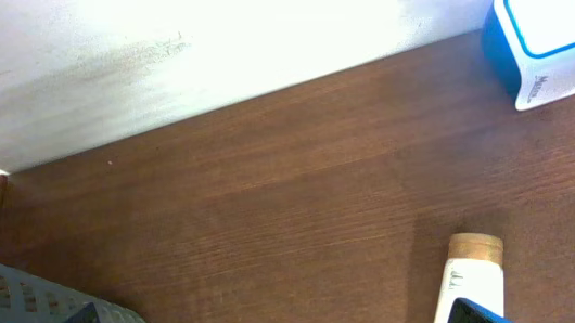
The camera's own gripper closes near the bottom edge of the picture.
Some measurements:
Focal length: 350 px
The side offset from the fingertips to the grey basket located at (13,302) works out to 0.171m left.
The Euclidean distance from the gripper fingertips to the white tube is 0.304m.
Along the tool axis, the grey basket sits beyond the tool tip by 0.103m.
